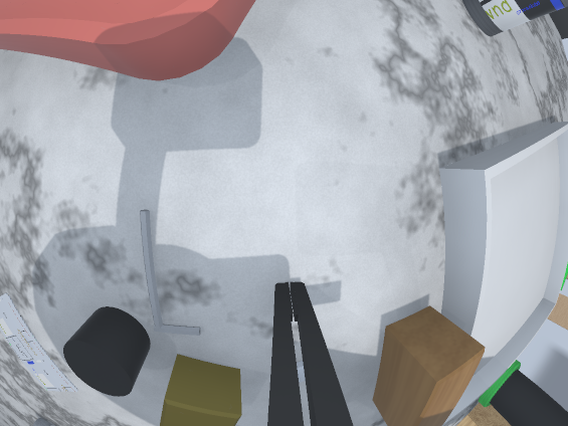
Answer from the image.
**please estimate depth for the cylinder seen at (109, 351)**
2.5 inches.

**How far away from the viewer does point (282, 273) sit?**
3.8 inches.

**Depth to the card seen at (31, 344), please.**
3.0 inches.

